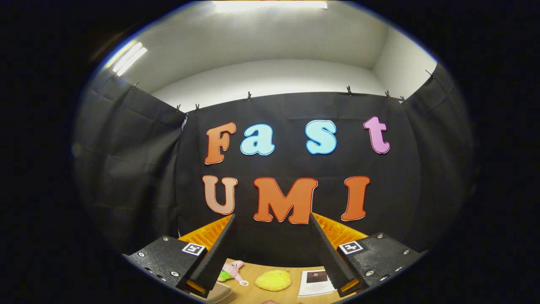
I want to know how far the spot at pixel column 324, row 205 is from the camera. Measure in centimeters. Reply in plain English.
The distance from the camera to the spot at pixel column 324, row 205 is 68.5cm.

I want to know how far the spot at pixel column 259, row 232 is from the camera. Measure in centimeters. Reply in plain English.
The distance from the camera to the spot at pixel column 259, row 232 is 72.5cm.

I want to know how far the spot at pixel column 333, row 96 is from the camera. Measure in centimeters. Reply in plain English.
The distance from the camera to the spot at pixel column 333, row 96 is 86.1cm.

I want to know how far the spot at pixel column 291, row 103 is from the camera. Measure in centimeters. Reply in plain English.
The distance from the camera to the spot at pixel column 291, row 103 is 90.8cm.

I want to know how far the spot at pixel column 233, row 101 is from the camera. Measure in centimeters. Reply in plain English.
The distance from the camera to the spot at pixel column 233, row 101 is 104.5cm.

